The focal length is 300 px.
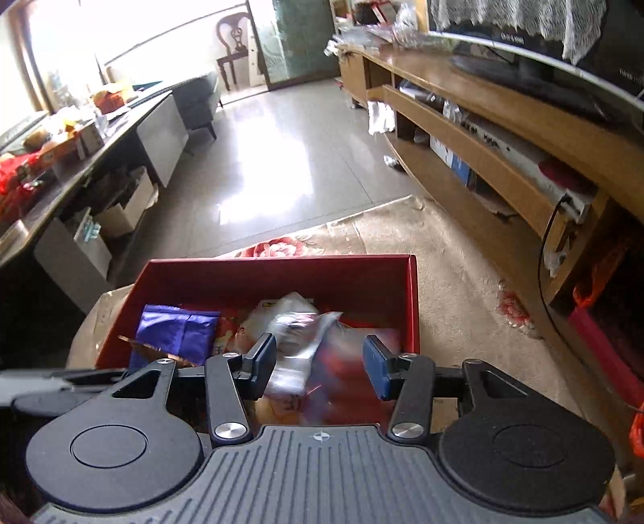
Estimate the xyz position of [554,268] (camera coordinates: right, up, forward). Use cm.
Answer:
(44.0, 0.8, 44.2)

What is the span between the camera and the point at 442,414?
21.0 centimetres

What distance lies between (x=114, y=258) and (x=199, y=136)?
49.35 inches

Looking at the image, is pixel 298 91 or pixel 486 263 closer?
pixel 486 263

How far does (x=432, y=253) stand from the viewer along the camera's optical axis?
1.045 ft

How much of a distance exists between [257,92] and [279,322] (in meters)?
2.58

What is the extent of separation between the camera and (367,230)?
361 millimetres

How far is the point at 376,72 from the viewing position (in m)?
1.04

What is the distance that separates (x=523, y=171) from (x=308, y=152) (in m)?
0.95

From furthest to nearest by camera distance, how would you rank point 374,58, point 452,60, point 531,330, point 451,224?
point 374,58, point 452,60, point 451,224, point 531,330

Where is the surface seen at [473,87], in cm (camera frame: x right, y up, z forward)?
(29.1, 35.4, 43.9)

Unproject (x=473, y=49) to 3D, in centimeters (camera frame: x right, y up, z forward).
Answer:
(51.5, 75.1, 70.6)

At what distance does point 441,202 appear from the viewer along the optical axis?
24.51 inches

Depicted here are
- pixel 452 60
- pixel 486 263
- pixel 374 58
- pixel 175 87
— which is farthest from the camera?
pixel 175 87

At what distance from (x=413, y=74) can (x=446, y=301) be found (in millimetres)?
523

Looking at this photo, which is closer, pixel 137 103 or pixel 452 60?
pixel 452 60

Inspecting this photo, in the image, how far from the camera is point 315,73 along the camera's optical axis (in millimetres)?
2231

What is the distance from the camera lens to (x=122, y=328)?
253mm

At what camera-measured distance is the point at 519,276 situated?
1.495 feet

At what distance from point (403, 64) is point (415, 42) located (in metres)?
0.32

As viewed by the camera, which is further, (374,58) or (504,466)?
(374,58)

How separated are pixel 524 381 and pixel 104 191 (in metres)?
1.07

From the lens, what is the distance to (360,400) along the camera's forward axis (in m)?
0.20
